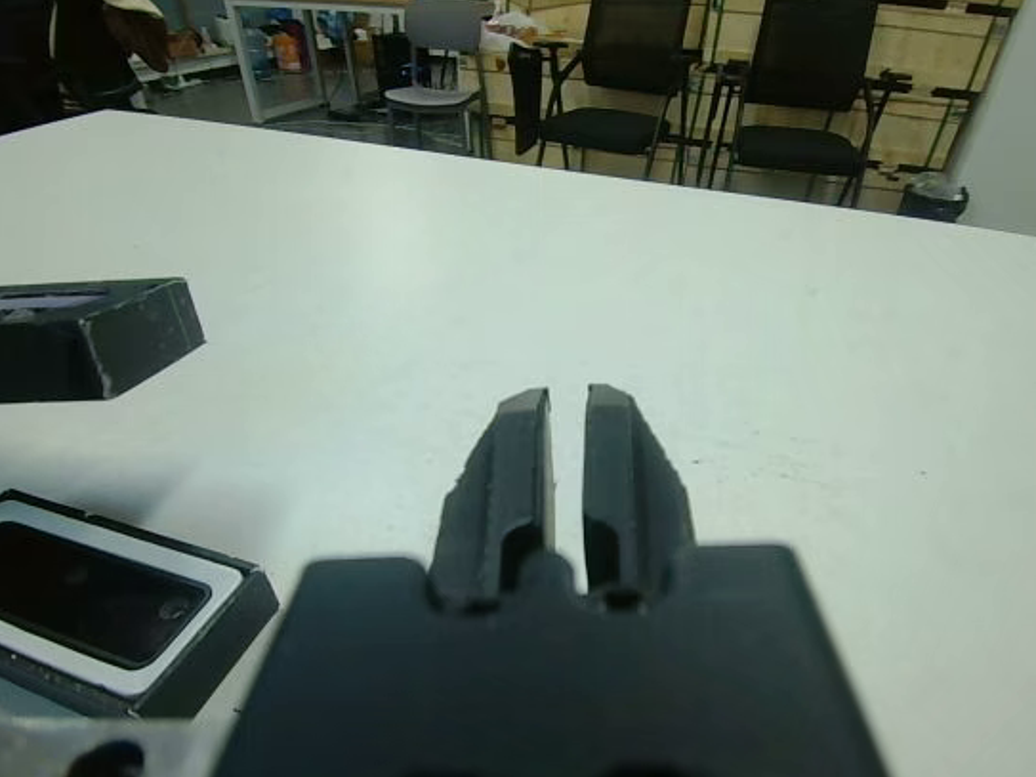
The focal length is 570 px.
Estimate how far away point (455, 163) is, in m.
0.605
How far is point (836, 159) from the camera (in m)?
2.091
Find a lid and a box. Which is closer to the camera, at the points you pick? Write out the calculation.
Lid: pixel (60, 336), depth: about 13.5 cm
Box: pixel (222, 608), depth: about 16.4 cm
Comparison: 13.5 < 16.4
Answer: lid
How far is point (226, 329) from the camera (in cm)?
32.7
